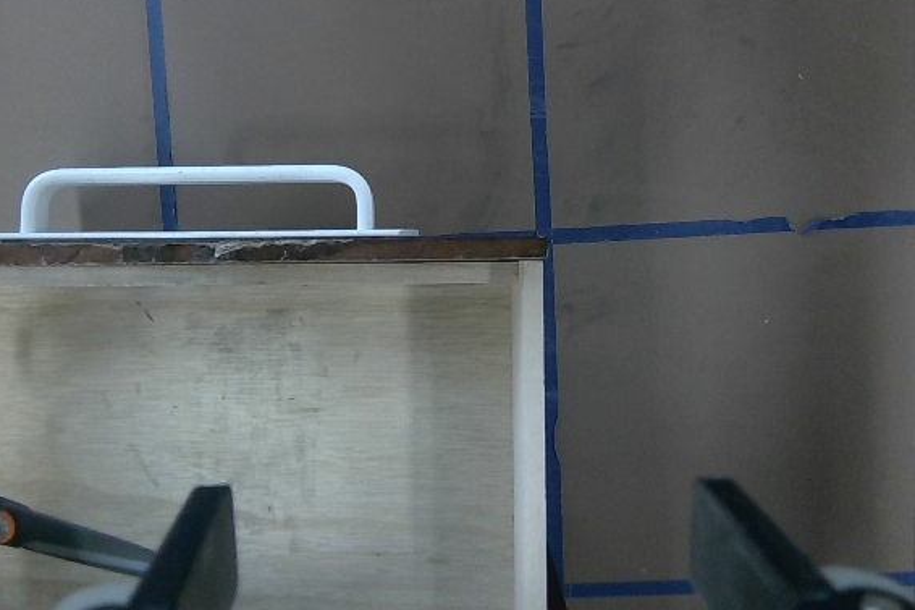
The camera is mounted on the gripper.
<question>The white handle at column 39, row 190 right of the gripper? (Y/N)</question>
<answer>N</answer>
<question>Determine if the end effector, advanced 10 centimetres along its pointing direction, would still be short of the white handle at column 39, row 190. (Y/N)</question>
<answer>Y</answer>
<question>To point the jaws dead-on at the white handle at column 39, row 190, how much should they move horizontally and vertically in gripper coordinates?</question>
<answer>18.2 centimetres left; 5.6 centimetres up</answer>
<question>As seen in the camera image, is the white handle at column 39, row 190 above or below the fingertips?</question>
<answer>above</answer>
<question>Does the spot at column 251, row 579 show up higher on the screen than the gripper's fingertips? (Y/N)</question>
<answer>N</answer>
